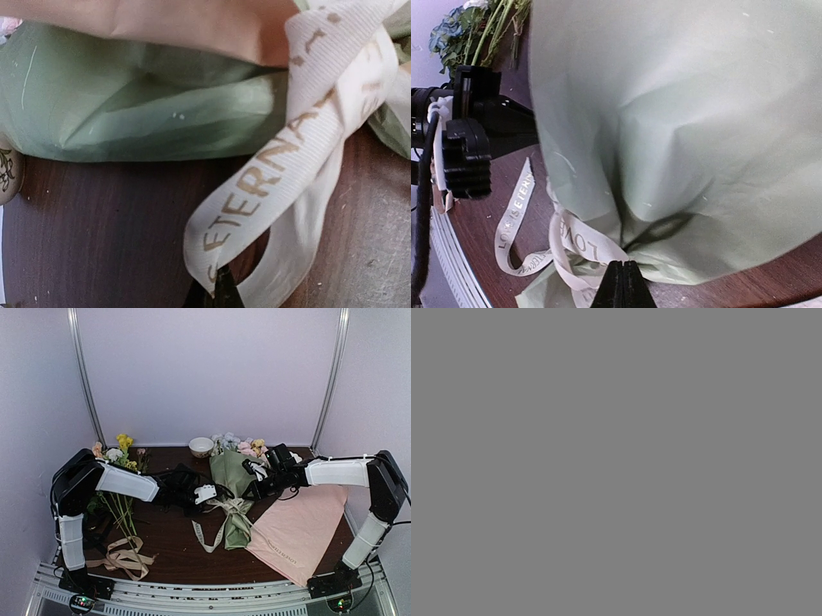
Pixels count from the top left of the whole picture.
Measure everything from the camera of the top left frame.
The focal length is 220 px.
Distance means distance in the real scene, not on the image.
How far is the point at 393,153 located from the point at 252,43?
0.095m

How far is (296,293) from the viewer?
0.306 ft

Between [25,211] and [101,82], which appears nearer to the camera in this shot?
[101,82]

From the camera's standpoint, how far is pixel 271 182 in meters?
0.058

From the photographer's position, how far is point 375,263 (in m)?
0.081

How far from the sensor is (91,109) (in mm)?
98

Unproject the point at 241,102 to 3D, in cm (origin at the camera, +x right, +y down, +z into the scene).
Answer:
(1.0, -1.9, 6.8)

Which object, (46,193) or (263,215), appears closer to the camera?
(263,215)

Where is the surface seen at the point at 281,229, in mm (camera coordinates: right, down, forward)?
(33, 32, 94)

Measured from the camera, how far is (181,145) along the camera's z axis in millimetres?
89

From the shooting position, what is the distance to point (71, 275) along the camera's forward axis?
0.512ft

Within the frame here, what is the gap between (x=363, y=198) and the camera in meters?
0.090

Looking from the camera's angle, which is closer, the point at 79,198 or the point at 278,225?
the point at 278,225

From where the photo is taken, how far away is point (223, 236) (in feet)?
0.223

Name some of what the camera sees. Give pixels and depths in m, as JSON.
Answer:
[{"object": "ribbon", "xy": [270, 173], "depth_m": 0.057}]

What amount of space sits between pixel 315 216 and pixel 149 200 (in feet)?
0.328

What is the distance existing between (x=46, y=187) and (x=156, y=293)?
0.583ft

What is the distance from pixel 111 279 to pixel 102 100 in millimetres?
130
